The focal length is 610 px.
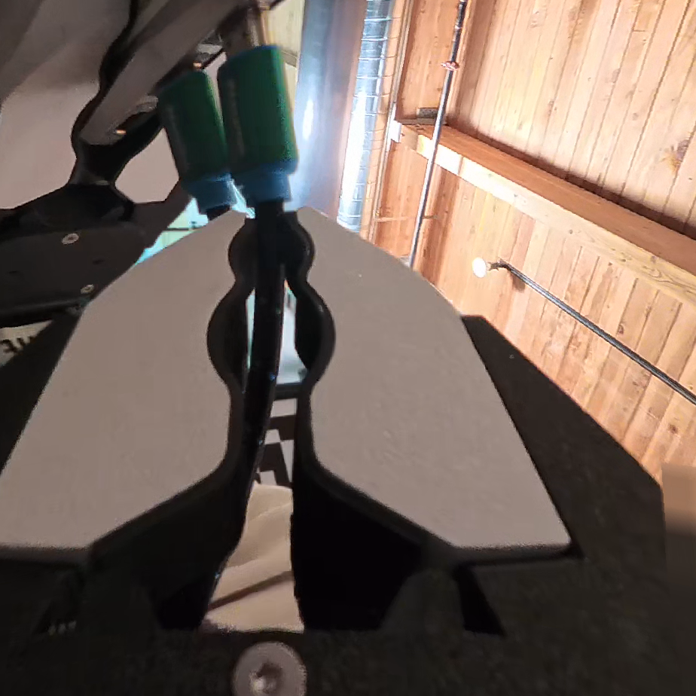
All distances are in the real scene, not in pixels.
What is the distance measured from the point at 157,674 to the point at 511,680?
2.9 centimetres

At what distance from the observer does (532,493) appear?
7.4cm

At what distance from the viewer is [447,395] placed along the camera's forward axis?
0.085 metres

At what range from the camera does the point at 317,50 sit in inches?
163.17

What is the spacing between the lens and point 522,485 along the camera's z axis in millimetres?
75

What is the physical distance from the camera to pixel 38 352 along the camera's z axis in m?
0.084

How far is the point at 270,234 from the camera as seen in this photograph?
0.423 feet

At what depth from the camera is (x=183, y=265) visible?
0.102 metres

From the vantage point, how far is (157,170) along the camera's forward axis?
192 mm

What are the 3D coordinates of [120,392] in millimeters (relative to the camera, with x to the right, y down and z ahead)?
(-31, 5, 80)

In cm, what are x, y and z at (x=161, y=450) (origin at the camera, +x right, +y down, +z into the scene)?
(-2.3, 1.2, 7.3)

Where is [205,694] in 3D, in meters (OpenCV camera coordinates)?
(-0.012, 0.027, 0.052)

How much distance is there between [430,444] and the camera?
78 millimetres
